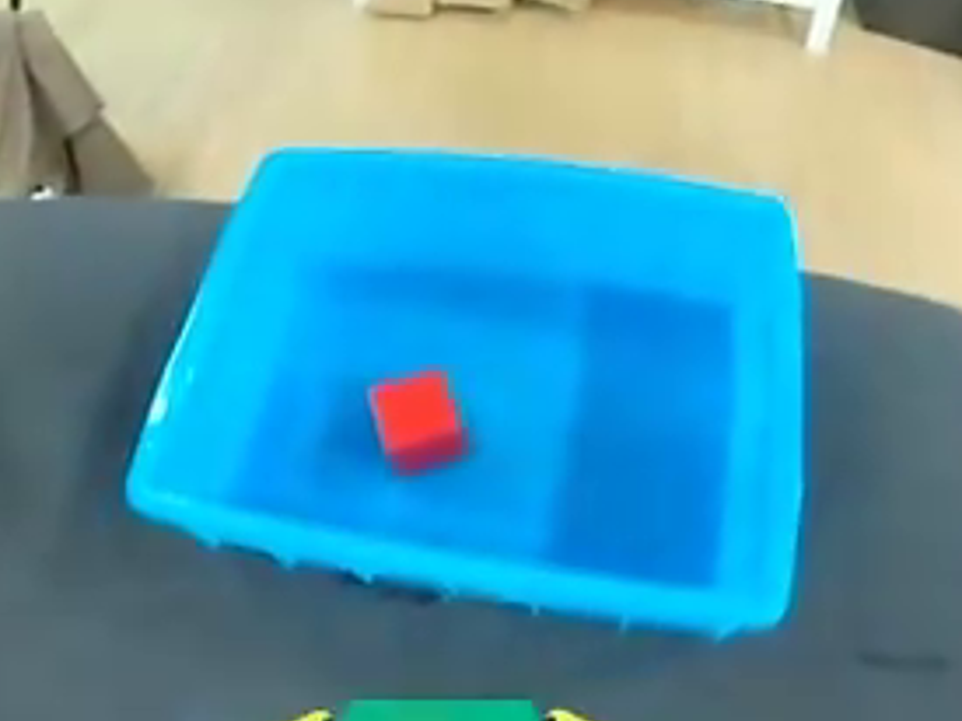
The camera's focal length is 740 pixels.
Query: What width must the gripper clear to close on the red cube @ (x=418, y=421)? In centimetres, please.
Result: 3.3 cm
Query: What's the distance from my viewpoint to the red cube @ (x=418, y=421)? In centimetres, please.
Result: 28.7 cm
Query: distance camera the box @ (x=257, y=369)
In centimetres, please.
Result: 31.7 cm
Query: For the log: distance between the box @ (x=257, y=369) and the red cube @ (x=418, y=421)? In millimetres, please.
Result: 83 mm
